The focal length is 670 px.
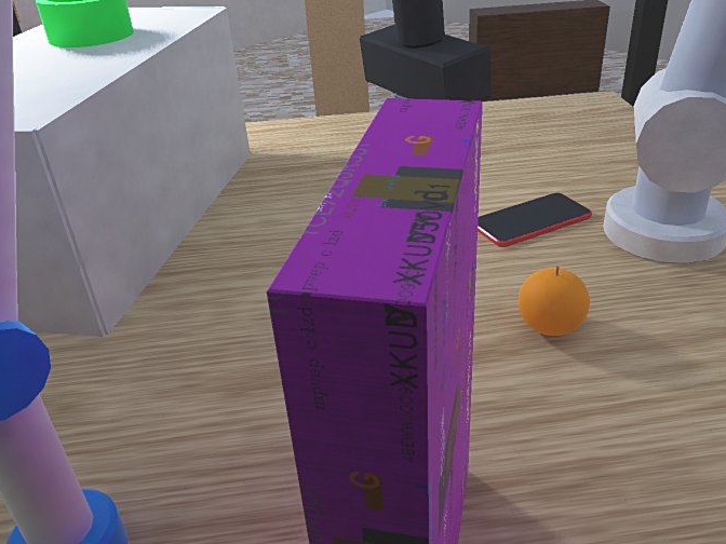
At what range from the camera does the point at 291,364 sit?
0.24 meters

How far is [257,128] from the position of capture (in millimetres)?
1153

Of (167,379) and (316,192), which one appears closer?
(167,379)

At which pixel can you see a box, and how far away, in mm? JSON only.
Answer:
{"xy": [386, 331], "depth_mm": 218}

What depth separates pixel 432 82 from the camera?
1.802 ft

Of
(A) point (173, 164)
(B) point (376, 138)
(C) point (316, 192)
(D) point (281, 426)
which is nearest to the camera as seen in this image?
(B) point (376, 138)

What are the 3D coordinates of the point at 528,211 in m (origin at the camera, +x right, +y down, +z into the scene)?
(0.209, -0.077, 0.841)

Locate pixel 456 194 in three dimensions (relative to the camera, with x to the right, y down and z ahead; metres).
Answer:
(0.038, -0.031, 0.270)

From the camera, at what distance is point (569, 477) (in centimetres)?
50.8

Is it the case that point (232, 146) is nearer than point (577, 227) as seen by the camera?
No

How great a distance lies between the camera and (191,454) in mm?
552

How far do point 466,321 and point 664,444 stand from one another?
26.5cm

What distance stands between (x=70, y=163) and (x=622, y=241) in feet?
1.91

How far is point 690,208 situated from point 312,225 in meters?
0.61

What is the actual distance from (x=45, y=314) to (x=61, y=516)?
310 millimetres

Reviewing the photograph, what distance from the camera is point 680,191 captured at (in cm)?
70.0

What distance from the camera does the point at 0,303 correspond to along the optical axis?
0.36 metres

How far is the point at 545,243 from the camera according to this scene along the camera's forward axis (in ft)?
2.59

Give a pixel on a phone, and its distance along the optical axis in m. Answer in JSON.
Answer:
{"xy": [530, 219], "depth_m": 0.823}
